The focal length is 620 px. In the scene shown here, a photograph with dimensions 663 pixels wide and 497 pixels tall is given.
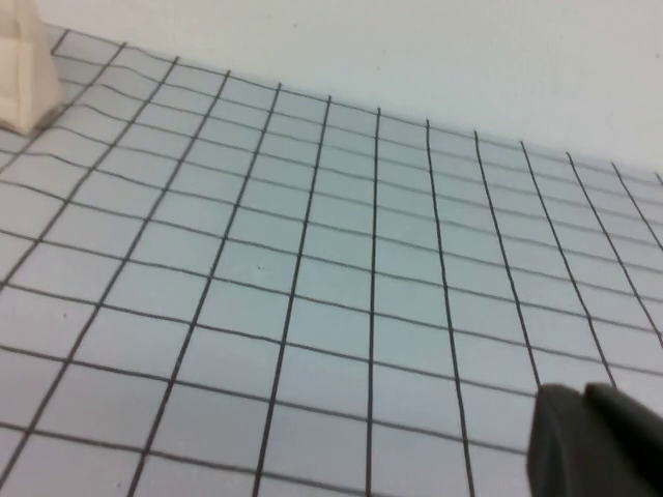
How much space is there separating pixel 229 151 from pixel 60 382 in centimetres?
24.8

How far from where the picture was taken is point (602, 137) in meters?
0.67

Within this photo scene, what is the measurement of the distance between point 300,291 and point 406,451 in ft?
0.40

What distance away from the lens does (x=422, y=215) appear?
19.97 inches

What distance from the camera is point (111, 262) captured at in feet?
1.21

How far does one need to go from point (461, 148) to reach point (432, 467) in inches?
14.76

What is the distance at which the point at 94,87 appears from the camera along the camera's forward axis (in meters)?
0.51

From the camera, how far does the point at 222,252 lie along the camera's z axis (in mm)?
404

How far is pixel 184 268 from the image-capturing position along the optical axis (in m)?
0.38

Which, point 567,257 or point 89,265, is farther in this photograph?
point 567,257

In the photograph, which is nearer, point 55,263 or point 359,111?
point 55,263

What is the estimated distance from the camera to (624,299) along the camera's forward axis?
496mm

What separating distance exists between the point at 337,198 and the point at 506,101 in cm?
25.8

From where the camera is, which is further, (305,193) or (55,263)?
(305,193)

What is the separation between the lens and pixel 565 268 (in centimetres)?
50.7

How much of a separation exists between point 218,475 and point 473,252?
0.28 m

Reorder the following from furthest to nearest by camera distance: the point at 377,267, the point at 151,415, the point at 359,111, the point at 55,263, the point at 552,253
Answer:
the point at 359,111
the point at 552,253
the point at 377,267
the point at 55,263
the point at 151,415

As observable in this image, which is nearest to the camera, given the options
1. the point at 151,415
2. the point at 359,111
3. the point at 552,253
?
the point at 151,415

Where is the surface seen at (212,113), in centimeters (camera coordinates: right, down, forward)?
(-9.4, -12.2, 53.5)

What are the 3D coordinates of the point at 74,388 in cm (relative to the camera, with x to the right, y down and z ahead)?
(-11.9, 6.4, 30.0)

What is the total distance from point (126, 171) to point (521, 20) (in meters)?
0.39

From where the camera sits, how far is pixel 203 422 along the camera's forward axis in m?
0.31

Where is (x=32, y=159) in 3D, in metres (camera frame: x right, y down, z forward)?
(-0.193, -0.064, 0.419)
